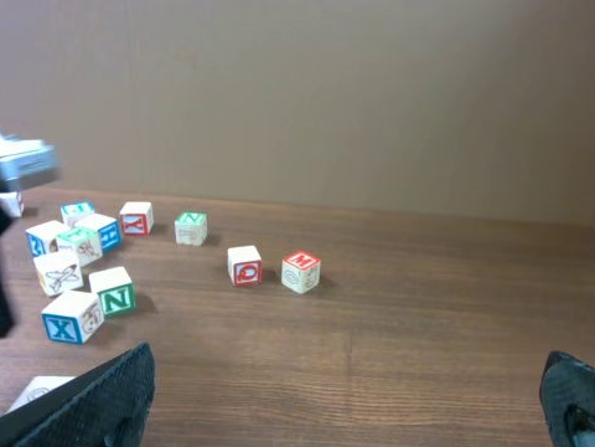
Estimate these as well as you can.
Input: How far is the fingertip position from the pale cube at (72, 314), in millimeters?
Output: 315 millimeters
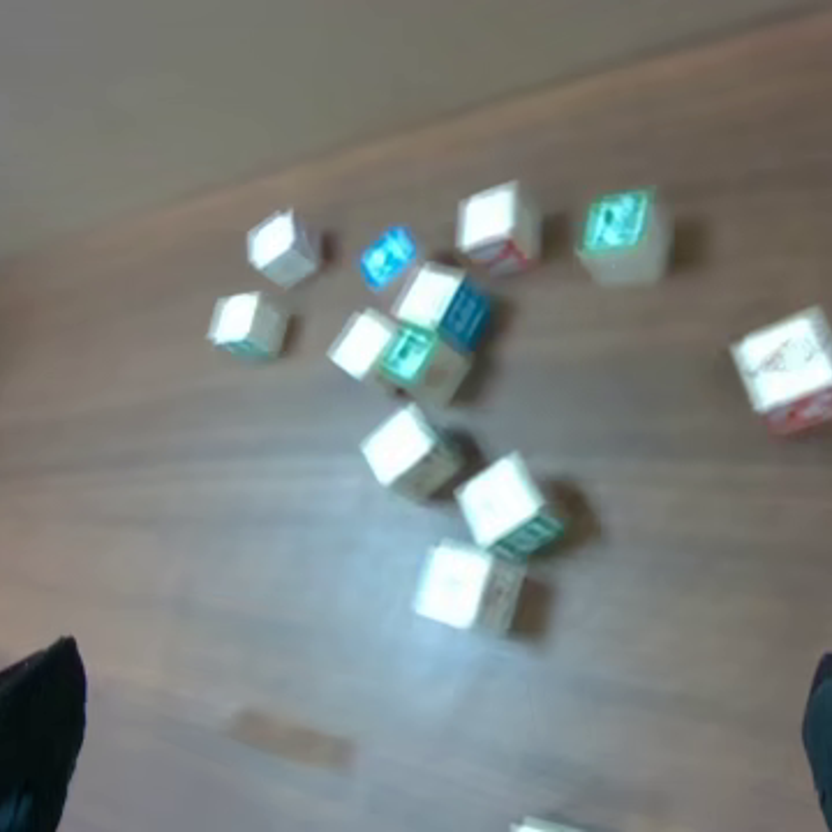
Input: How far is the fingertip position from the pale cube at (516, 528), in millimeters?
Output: 220 millimeters
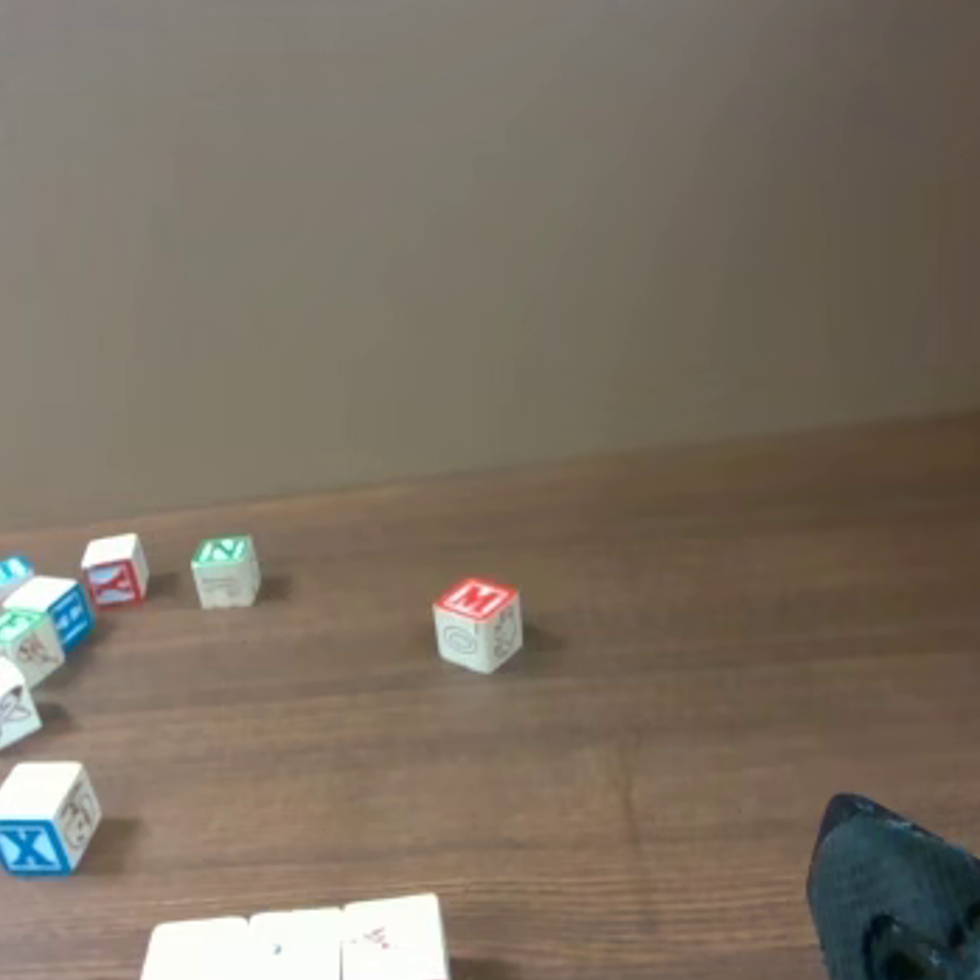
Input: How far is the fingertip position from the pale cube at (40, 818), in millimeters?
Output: 285 millimeters
